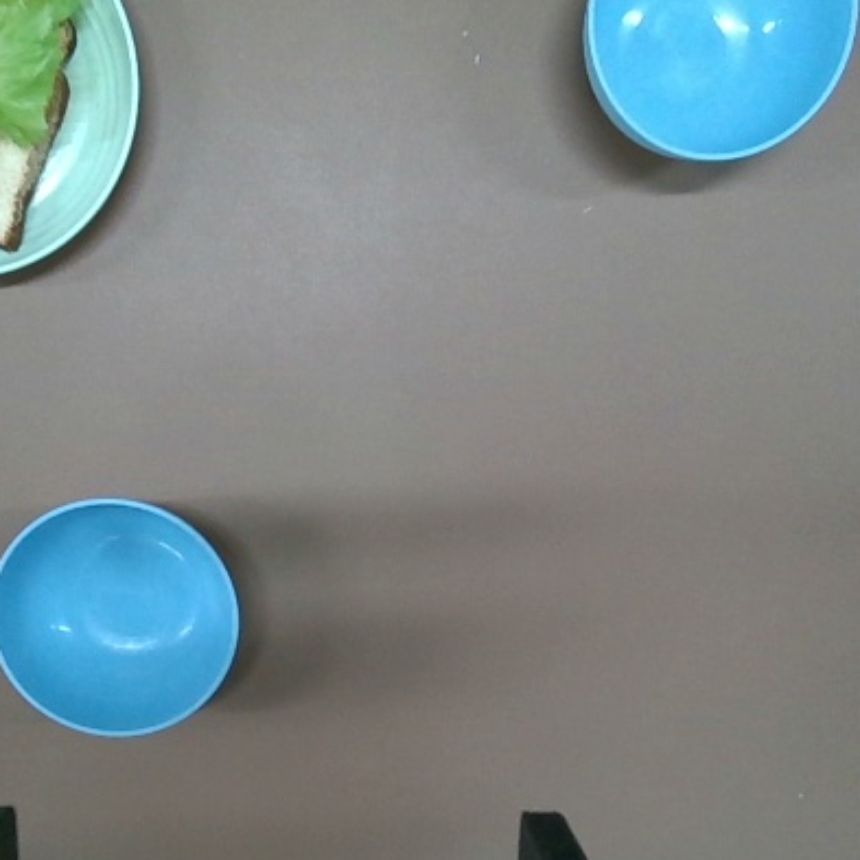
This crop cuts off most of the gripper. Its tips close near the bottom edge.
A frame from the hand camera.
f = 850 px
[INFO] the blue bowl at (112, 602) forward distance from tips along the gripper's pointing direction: 33.3 centimetres
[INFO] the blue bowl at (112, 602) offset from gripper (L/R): 11.6 centimetres left
